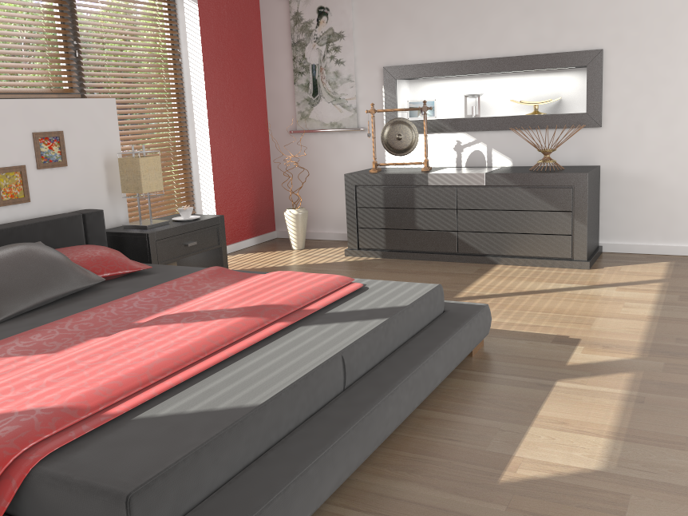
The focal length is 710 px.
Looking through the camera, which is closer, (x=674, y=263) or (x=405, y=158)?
(x=674, y=263)

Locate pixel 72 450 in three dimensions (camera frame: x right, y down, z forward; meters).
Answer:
(-0.63, 0.45, 1.65)

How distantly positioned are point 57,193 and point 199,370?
94.0 inches

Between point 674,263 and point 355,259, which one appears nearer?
point 674,263

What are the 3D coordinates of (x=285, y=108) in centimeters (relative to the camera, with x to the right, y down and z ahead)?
(-49, -125, 589)

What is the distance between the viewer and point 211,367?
2.15 metres

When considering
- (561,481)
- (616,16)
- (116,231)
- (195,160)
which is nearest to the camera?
(561,481)

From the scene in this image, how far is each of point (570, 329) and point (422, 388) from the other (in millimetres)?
1183

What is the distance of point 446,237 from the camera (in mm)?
4853

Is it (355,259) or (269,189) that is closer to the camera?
(355,259)

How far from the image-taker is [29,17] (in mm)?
4113

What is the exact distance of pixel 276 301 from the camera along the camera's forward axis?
267 cm

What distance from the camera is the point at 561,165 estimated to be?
4.94 meters

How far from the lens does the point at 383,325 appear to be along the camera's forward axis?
2503 mm

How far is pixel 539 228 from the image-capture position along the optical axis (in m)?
4.54

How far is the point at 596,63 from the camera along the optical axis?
4.68 metres

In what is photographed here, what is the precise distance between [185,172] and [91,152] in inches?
46.5

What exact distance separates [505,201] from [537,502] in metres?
2.95

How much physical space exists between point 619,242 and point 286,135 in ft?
9.12

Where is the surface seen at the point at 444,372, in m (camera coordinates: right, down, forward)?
(0.37, 0.42, 2.63)

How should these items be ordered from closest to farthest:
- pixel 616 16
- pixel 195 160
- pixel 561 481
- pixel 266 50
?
pixel 561 481
pixel 616 16
pixel 195 160
pixel 266 50

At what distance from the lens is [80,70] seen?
14.7ft

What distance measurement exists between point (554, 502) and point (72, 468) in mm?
1217
